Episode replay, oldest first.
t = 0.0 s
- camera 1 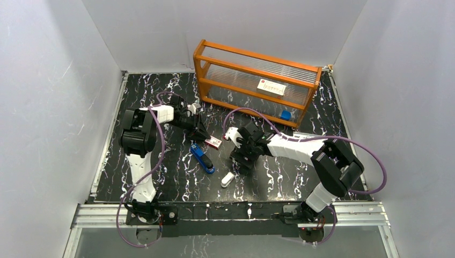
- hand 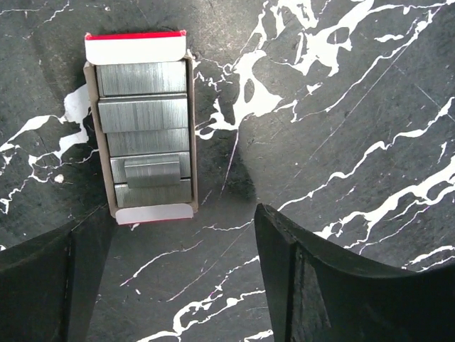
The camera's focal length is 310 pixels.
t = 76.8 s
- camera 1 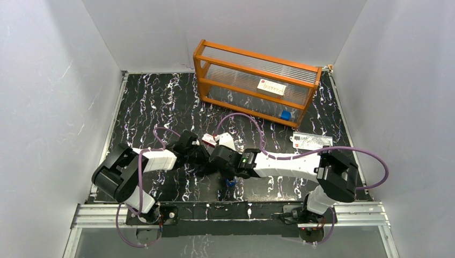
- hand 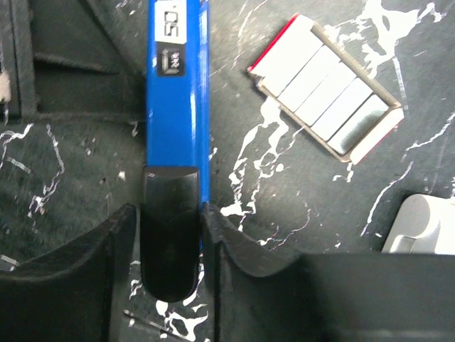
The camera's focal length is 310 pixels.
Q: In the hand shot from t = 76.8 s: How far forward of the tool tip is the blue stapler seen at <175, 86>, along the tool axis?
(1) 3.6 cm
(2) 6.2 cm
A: 1
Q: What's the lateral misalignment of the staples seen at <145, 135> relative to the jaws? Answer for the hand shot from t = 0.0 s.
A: left: 1.4 cm
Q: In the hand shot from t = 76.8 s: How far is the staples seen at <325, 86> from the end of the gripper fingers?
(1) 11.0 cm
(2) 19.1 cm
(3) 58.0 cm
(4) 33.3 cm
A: 1
